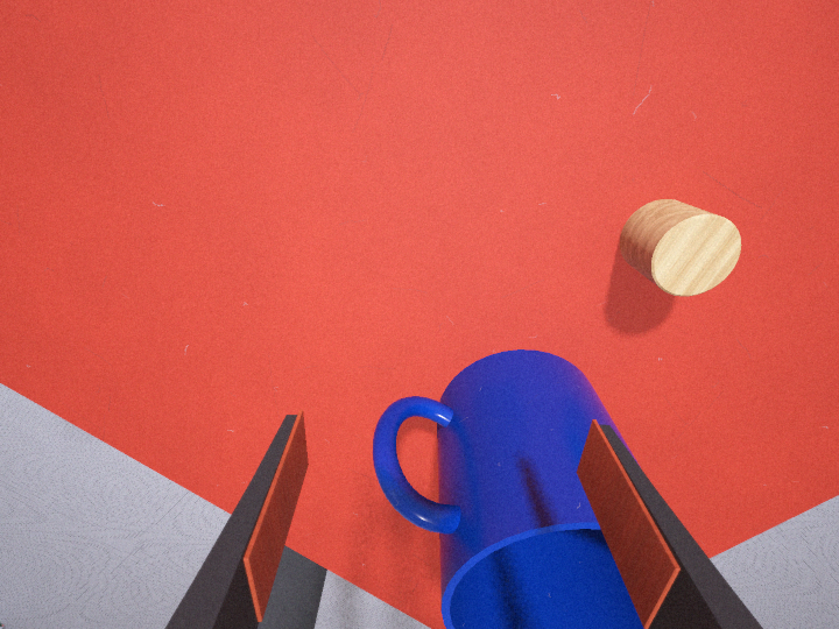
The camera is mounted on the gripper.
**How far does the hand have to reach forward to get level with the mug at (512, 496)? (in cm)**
2.8

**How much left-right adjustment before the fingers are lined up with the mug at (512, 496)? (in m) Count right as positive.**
0.026

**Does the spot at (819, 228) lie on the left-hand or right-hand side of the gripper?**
right

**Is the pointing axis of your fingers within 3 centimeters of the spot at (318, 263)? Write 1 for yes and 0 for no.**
0

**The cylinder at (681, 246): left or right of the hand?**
right

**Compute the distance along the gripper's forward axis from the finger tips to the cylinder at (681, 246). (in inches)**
3.3

